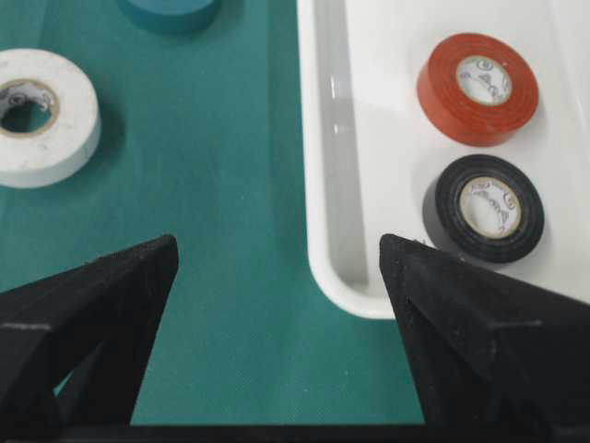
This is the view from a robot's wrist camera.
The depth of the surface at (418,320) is 13.0 cm.
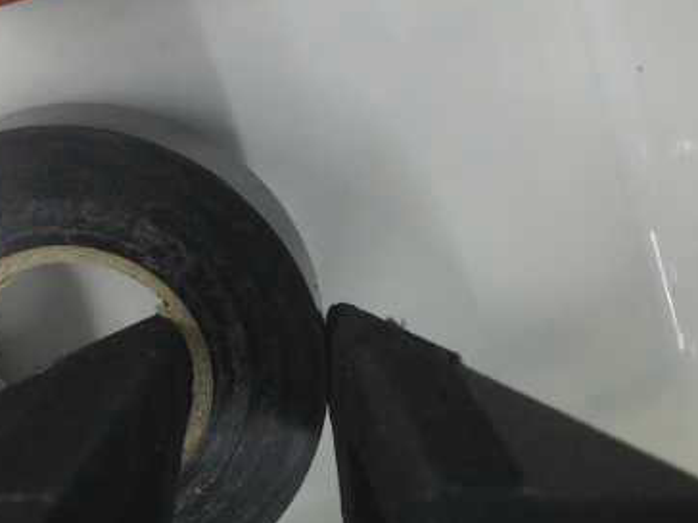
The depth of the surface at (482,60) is 18.6 cm.
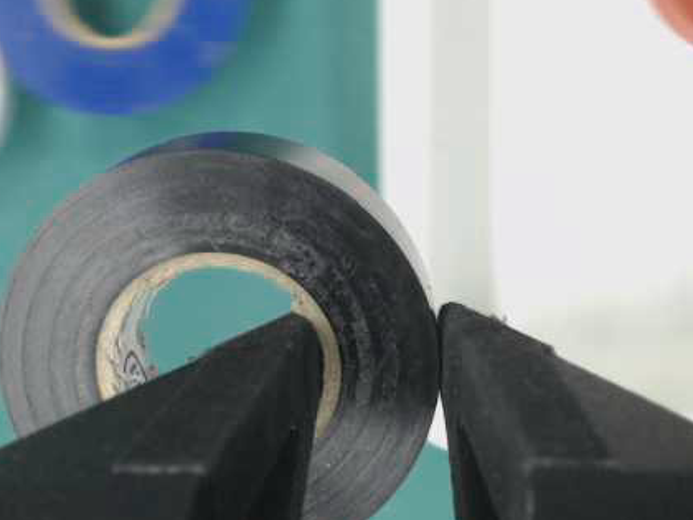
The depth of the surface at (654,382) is 33.5 cm.
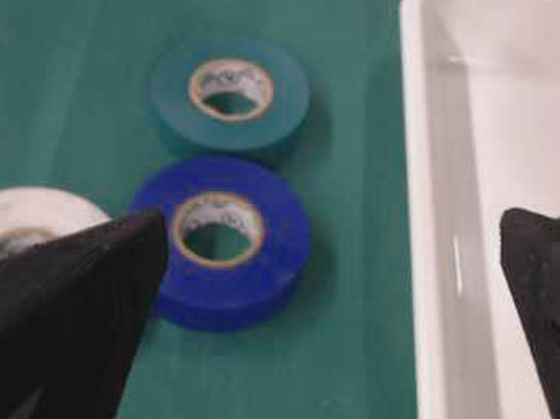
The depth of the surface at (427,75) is 44.1 cm.
